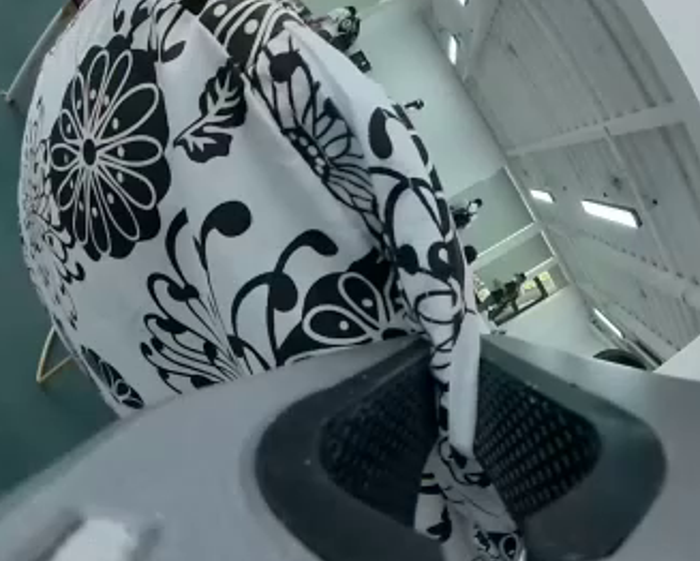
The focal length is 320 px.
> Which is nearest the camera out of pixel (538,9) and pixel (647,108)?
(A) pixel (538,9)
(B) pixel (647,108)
(B)
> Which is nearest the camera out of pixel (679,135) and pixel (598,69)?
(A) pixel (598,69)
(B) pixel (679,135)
(B)
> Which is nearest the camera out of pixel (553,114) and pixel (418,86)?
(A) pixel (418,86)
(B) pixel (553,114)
(B)
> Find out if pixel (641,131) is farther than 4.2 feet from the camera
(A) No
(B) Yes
(B)
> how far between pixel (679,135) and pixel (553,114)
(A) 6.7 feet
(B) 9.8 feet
(A)
